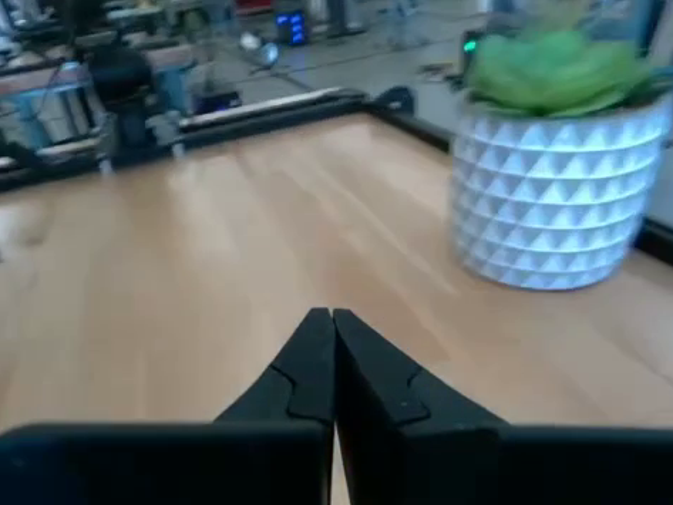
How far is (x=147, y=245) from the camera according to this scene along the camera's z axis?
0.45 metres

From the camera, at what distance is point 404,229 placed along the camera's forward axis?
0.44m

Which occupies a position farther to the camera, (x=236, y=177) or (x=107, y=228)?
(x=236, y=177)

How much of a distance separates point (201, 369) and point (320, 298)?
107 mm

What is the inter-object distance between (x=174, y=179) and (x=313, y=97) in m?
0.33

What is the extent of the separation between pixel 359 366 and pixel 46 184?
0.70 meters

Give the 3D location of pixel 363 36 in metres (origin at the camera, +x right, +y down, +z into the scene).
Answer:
(0.237, -1.960, 4.218)

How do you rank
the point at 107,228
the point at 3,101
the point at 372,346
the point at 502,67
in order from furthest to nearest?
the point at 3,101
the point at 107,228
the point at 502,67
the point at 372,346

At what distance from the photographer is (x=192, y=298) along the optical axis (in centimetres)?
37.3

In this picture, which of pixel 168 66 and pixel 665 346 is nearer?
pixel 665 346

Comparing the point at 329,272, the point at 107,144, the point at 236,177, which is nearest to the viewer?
the point at 329,272

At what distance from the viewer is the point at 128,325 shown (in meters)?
0.35

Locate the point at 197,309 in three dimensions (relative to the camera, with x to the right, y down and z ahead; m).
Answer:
(-0.111, 0.045, 0.360)

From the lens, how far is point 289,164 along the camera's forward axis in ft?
1.99

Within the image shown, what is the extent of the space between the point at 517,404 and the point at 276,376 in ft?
0.78

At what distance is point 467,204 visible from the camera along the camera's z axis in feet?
1.15

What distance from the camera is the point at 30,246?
467 mm

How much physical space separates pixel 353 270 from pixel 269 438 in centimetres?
35.7

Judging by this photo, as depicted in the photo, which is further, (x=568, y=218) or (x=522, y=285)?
(x=522, y=285)

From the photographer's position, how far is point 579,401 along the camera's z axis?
0.27 metres

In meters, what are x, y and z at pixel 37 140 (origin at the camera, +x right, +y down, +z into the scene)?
(-1.257, -0.474, 1.823)

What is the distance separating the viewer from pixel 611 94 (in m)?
0.28

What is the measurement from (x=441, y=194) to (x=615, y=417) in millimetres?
285
